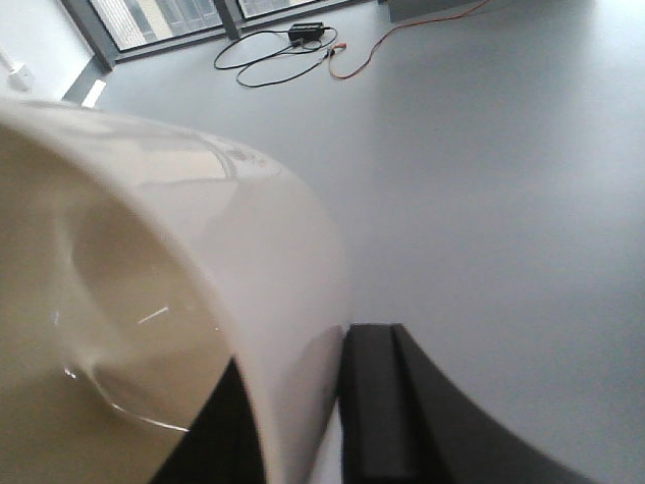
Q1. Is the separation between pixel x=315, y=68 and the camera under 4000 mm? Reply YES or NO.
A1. YES.

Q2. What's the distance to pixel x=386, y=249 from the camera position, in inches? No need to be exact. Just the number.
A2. 57

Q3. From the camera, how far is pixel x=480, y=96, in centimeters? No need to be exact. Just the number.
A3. 177

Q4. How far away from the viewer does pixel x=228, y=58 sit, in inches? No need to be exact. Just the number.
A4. 104

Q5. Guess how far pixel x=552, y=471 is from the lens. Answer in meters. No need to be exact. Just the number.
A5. 0.07

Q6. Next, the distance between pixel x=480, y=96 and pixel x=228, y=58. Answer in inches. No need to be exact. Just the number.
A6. 57

